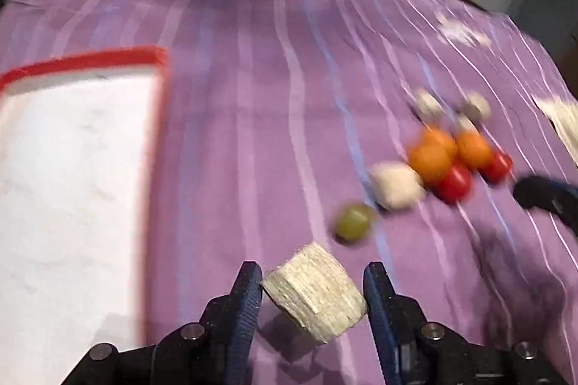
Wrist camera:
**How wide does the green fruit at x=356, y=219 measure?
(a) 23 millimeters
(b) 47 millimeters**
a

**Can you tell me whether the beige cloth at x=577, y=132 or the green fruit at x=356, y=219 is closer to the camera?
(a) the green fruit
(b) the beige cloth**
a

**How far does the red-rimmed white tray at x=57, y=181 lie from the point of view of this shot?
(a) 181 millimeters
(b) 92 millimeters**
a

